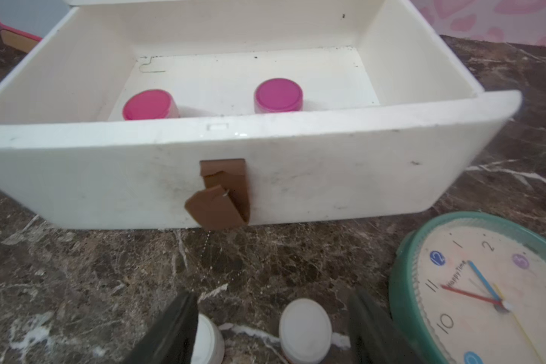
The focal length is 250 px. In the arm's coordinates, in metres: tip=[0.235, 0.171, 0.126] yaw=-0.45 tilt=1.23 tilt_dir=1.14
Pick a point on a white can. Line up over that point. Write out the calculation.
White can: pixel (305, 325)
Going straight down, the gripper lands at: (279, 358)
Gap right in the picture ≈ 0.018 m
Gap up in the picture ≈ 0.012 m
Picture right, in the arm's axes = (cos(yaw), sin(yaw)) = (cos(-0.45), sin(-0.45)) = (0.900, -0.435)
Picture up, in the arm's axes = (-sin(yaw), cos(yaw)) = (0.435, 0.900)
Move = gap right * picture right + gap up * picture up = 0.018 * (0.900, -0.435) + 0.012 * (0.435, 0.900) = (0.021, 0.003) m
Target = tip + move = (0.235, 0.171) + (0.021, 0.003) = (0.256, 0.174) m
Length of the move = sqrt(0.021^2 + 0.003^2) = 0.021 m
Lined up already (within 0.02 m)? 0.021 >= 0.02, so no
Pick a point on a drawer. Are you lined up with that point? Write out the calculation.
Drawer: pixel (398, 119)
Going straight down, the gripper lands at: (279, 358)
Gap right in the picture ≈ 0.057 m
Gap up in the picture ≈ 0.057 m
Picture right, in the arm's axes = (cos(yaw), sin(yaw)) = (cos(-0.45), sin(-0.45)) = (0.900, -0.435)
Picture up, in the arm's axes = (-sin(yaw), cos(yaw)) = (0.435, 0.900)
Move = gap right * picture right + gap up * picture up = 0.057 * (0.900, -0.435) + 0.057 * (0.435, 0.900) = (0.076, 0.027) m
Target = tip + move = (0.235, 0.171) + (0.076, 0.027) = (0.311, 0.198) m
Length of the move = sqrt(0.076^2 + 0.027^2) = 0.081 m
Lined up (within 0.02 m)? 0.081 >= 0.02, so no
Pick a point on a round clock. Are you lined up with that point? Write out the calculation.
Round clock: pixel (503, 314)
Going straight down, the gripper lands at: (279, 358)
Gap right in the picture ≈ 0.145 m
Gap up in the picture ≈ 0.018 m
Picture right, in the arm's axes = (cos(yaw), sin(yaw)) = (cos(-0.45), sin(-0.45)) = (0.900, -0.435)
Picture up, in the arm's axes = (-sin(yaw), cos(yaw)) = (0.435, 0.900)
Move = gap right * picture right + gap up * picture up = 0.145 * (0.900, -0.435) + 0.018 * (0.435, 0.900) = (0.138, -0.047) m
Target = tip + move = (0.235, 0.171) + (0.138, -0.047) = (0.373, 0.124) m
Length of the move = sqrt(0.138^2 + (-0.047)^2) = 0.146 m
Lined up (within 0.02 m)? 0.146 >= 0.02, so no
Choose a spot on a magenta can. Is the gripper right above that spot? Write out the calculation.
Magenta can: pixel (279, 94)
Going straight down, the gripper lands at: (279, 358)
Gap right in the picture ≈ 0.007 m
Gap up in the picture ≈ 0.117 m
Picture right, in the arm's axes = (cos(yaw), sin(yaw)) = (cos(-0.45), sin(-0.45)) = (0.900, -0.435)
Picture up, in the arm's axes = (-sin(yaw), cos(yaw)) = (0.435, 0.900)
Move = gap right * picture right + gap up * picture up = 0.007 * (0.900, -0.435) + 0.117 * (0.435, 0.900) = (0.057, 0.102) m
Target = tip + move = (0.235, 0.171) + (0.057, 0.102) = (0.292, 0.273) m
Length of the move = sqrt(0.057^2 + 0.102^2) = 0.117 m
Lined up (within 0.02 m)? 0.117 >= 0.02, so no
